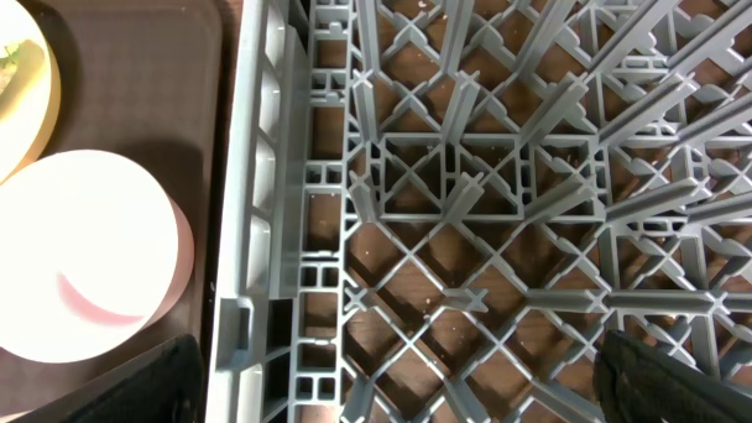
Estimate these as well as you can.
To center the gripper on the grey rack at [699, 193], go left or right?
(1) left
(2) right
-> (2)
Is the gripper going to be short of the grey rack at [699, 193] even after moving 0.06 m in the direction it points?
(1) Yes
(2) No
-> (1)
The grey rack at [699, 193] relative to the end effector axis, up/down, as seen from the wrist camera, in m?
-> 0.005 m up
